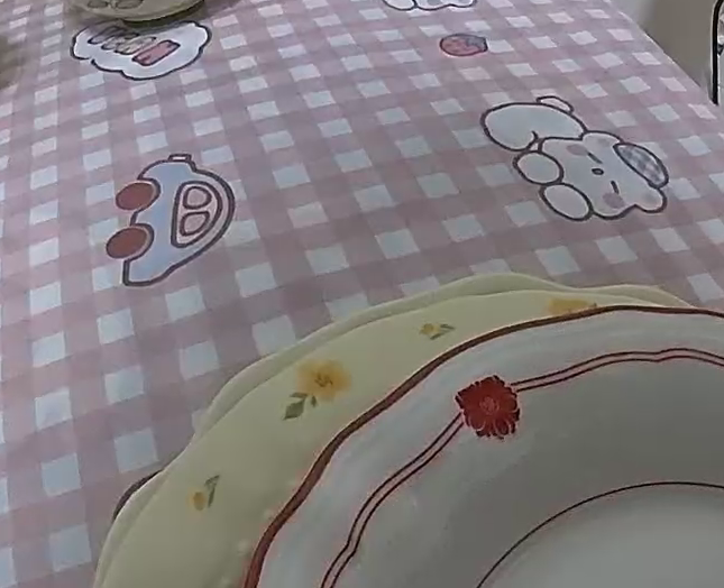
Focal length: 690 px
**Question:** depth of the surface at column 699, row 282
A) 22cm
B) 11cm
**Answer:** A)

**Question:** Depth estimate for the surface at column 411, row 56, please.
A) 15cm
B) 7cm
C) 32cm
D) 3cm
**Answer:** C)

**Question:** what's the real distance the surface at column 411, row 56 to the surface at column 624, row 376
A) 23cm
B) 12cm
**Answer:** A)

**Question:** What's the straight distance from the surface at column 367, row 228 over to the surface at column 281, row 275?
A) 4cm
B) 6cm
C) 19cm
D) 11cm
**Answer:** A)

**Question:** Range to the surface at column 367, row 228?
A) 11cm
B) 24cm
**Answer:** B)

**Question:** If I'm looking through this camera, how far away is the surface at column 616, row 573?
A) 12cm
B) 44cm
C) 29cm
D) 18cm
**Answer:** A)

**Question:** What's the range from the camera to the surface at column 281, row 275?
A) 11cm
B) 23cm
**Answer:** B)

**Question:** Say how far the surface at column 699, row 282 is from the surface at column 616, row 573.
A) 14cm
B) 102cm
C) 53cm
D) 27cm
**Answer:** A)

